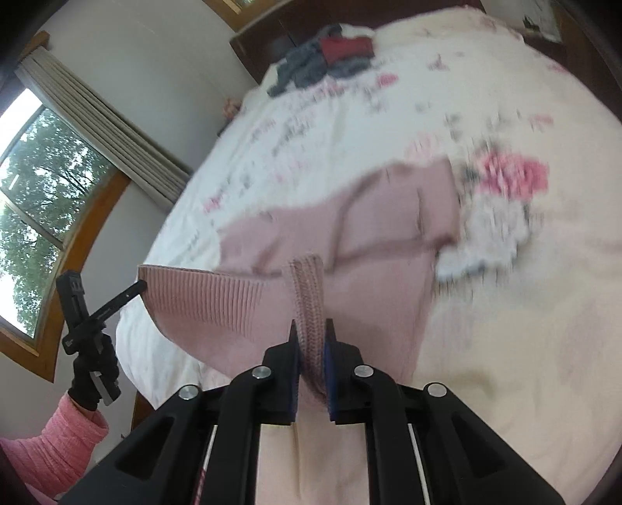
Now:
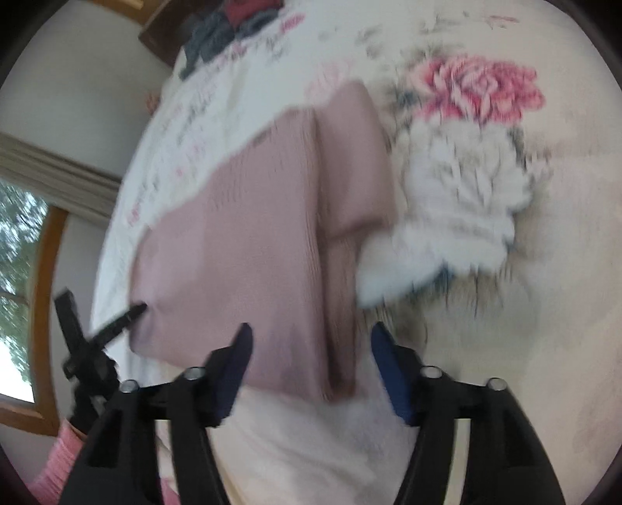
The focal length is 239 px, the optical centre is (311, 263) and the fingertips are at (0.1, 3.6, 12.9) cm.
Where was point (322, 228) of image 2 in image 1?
[418, 241]
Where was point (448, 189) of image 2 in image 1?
[487, 230]
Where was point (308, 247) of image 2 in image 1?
[413, 254]
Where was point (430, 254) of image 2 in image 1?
[476, 258]
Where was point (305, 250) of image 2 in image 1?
[411, 255]
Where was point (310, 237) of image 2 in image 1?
[413, 248]
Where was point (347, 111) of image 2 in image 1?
[438, 177]
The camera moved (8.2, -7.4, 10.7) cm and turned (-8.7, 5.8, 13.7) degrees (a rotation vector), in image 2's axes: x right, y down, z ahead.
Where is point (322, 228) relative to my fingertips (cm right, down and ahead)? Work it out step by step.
In image 1: (418, 241)
Lens distortion: too large to triangulate
Estimated depth ≈ 16.2 cm
Right of the camera = (x − centre x) × depth ÷ focal length = (322 − 311) × 16.2 ÷ 239 = 0.7 cm
Down from the camera = (y − centre y) × depth ÷ focal length = (228 − 263) × 16.2 ÷ 239 = -2.4 cm
From the fingertips = (right, down, depth) − fingertips = (0.7, -2.4, 16.2) − (0.1, 3.6, 12.9) = (0.6, -6.0, 3.3) cm
Between the fingers? no
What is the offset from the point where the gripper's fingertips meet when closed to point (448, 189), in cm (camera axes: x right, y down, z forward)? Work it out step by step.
In image 1: (487, 230)
Lens distortion: too large to triangulate
Estimated depth ≈ 12.0 cm
Right of the camera ≈ 8.2 cm
Down from the camera ≈ -4.4 cm
From the fingertips = (right, down, depth) − fingertips = (8.2, -4.4, 12.0) − (0.1, 3.6, 12.9) = (8.1, -8.0, -0.9) cm
Between the fingers? no
